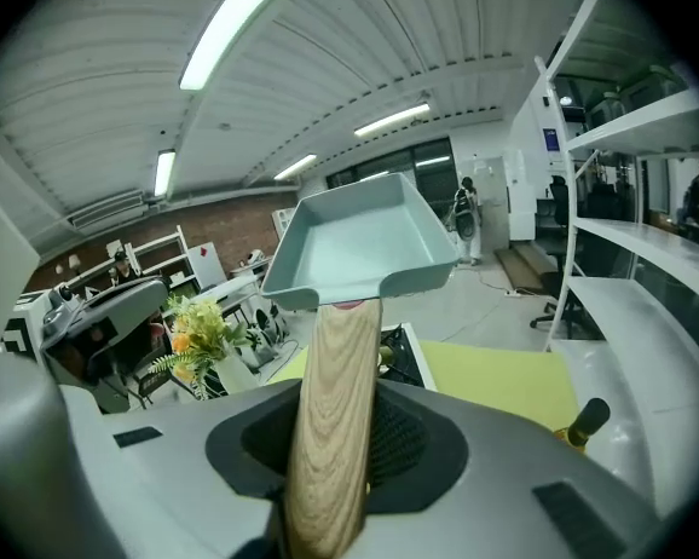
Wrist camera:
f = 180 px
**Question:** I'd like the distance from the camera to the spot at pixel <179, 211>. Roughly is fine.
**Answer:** It's roughly 298 cm from the lens.

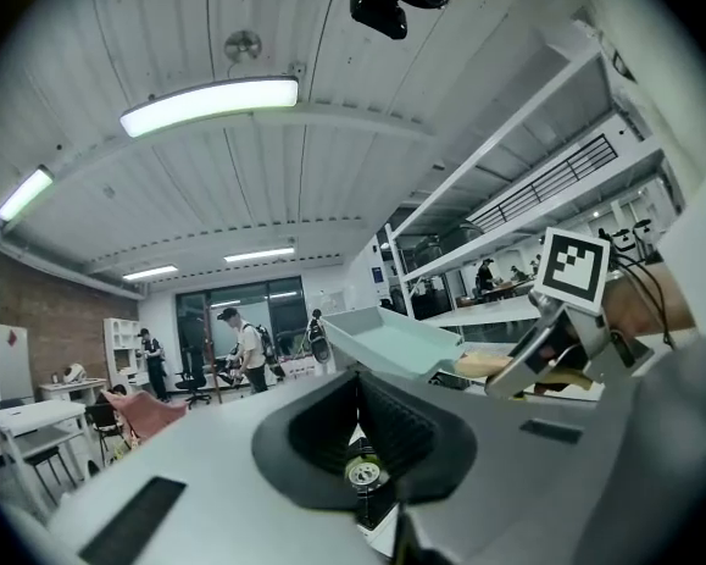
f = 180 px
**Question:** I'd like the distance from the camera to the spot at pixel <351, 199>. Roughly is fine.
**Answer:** It's roughly 269 cm from the lens.

